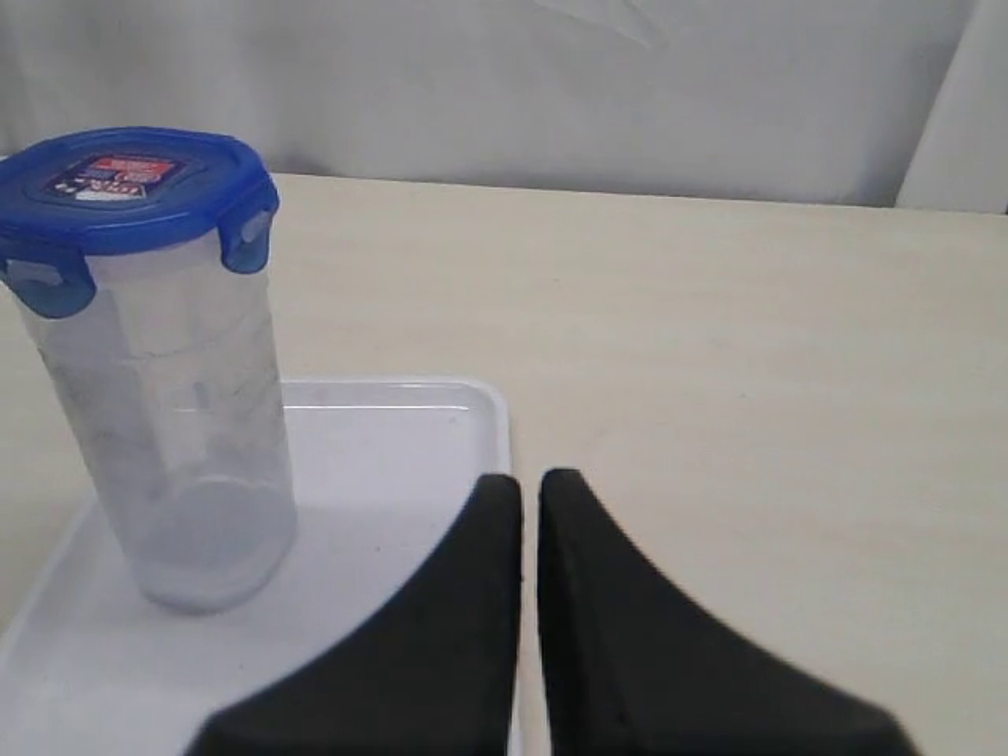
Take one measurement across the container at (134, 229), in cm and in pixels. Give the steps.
Real size ≈ 18.4 cm
Edge pixels: (133, 130), (159, 601)
Size in pixels = √((159 - 133)² + (601 - 130)²) = 472 px
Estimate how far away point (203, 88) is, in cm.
67.4
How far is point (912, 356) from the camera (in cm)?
49.0
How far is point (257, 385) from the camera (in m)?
0.279
